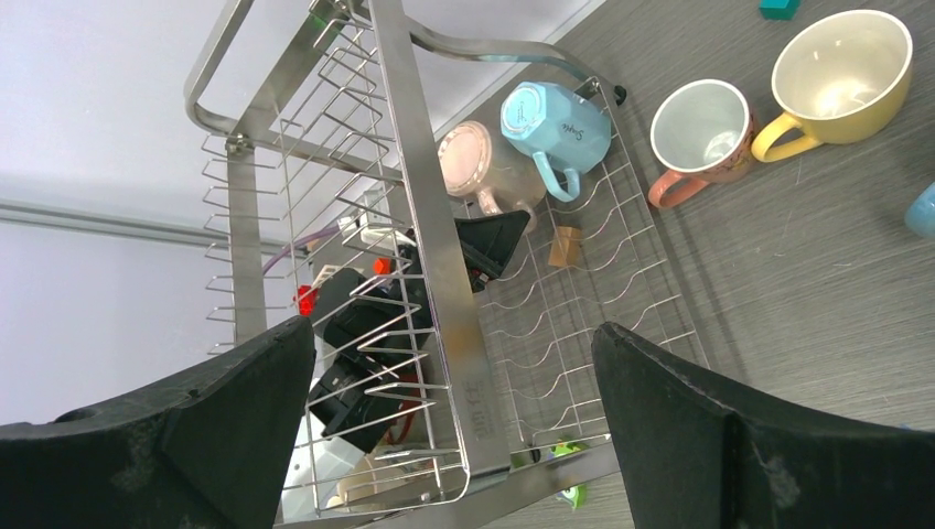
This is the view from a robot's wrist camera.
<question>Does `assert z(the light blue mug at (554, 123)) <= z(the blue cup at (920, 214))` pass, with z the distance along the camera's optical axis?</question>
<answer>no</answer>
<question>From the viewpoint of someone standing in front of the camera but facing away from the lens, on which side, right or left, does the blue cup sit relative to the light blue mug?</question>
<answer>right</answer>
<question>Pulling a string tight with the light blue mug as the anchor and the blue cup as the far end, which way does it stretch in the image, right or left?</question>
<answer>right</answer>
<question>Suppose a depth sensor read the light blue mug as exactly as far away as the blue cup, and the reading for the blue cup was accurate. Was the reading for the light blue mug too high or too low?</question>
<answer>too low</answer>
